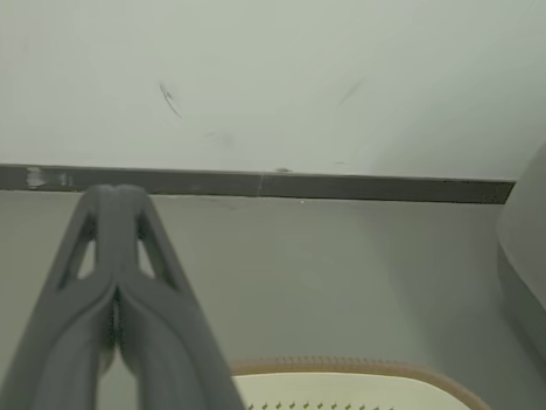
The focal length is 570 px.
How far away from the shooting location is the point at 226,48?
0.814 meters

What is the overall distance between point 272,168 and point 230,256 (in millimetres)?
184

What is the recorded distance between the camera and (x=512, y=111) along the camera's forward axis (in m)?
0.983

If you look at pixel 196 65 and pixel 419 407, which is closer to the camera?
pixel 419 407

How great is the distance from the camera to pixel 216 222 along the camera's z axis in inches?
35.99

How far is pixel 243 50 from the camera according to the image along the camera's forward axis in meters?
0.821

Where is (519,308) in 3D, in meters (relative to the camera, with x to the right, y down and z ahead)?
(0.294, 0.125, 0.793)

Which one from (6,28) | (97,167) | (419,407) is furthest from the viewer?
(97,167)

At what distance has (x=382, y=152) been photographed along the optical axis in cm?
98.8

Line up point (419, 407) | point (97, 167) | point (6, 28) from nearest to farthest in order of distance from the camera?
point (419, 407) → point (6, 28) → point (97, 167)

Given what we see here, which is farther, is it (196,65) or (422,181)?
(422,181)

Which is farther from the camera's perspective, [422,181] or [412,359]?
[422,181]

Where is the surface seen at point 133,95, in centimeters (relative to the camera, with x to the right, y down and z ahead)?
(-20.6, -16.5, 82.9)

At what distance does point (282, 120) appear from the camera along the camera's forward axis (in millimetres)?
913

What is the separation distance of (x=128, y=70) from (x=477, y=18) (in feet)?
1.619

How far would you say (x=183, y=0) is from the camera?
754 millimetres

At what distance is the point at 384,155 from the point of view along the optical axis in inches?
39.08

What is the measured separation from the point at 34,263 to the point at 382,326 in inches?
19.04

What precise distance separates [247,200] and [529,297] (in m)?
0.413

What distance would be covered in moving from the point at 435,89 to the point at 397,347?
0.387 metres

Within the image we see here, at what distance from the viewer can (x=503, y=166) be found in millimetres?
1053

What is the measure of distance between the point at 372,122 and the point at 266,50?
21.7 cm

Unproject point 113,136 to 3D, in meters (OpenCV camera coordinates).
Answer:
(-0.248, -0.108, 0.868)
